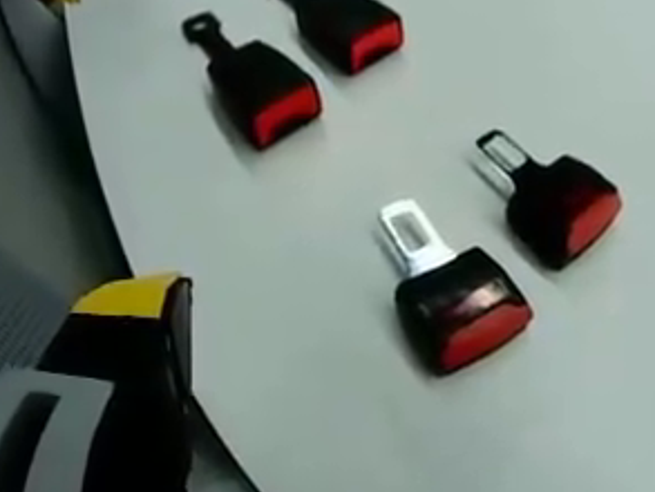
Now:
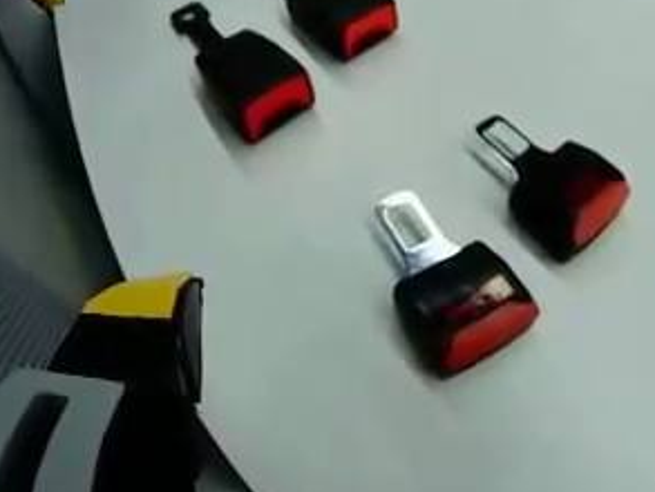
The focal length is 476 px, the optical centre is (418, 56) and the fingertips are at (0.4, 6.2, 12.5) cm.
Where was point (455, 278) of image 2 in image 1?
[454, 281]
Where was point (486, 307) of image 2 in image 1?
[482, 309]
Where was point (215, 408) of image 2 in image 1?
[218, 404]
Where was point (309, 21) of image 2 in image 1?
[317, 34]
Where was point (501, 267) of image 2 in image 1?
[498, 272]
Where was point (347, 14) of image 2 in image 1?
[354, 29]
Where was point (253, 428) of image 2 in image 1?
[254, 424]
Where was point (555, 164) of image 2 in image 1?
[550, 177]
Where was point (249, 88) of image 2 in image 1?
[259, 97]
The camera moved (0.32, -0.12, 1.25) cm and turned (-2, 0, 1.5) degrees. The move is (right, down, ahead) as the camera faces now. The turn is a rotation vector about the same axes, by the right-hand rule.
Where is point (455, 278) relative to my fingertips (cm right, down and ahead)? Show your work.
In image 1: (454, 281)
Lens distortion: too large to triangulate
Estimated depth ≈ 18.9 cm
Right of the camera ≈ 1.6 cm
Down from the camera ≈ 9.6 cm
From the fingertips = (right, down, depth) − fingertips = (1.6, 9.6, 18.9) − (0.4, 6.2, 12.5) = (1.2, 3.4, 6.4) cm
Would the fingertips close on that exact spot? no
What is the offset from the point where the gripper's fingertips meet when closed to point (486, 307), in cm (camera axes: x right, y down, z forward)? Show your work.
In image 1: (482, 309)
Lens distortion: too large to triangulate
Estimated depth ≈ 17.9 cm
Right of the camera ≈ 2.8 cm
Down from the camera ≈ 10.6 cm
From the fingertips = (right, down, depth) − fingertips = (2.8, 10.6, 17.9) − (0.4, 6.2, 12.5) = (2.4, 4.4, 5.4) cm
Would the fingertips close on that exact spot? no
